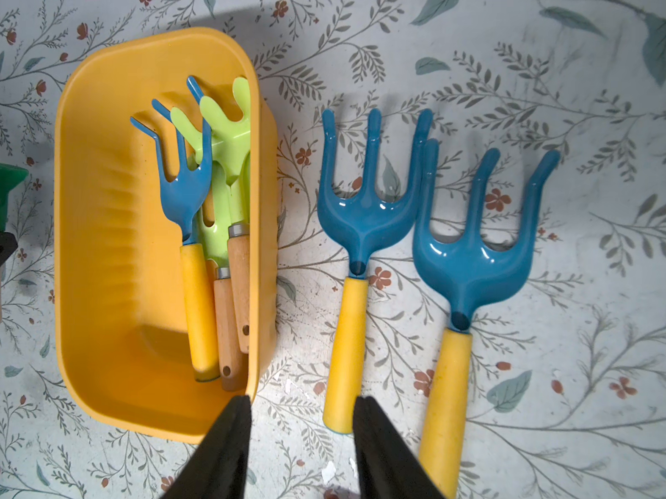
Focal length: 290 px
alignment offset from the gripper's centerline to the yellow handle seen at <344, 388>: 26 millimetres to the right / 85 millimetres down
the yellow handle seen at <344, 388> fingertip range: 119 millimetres
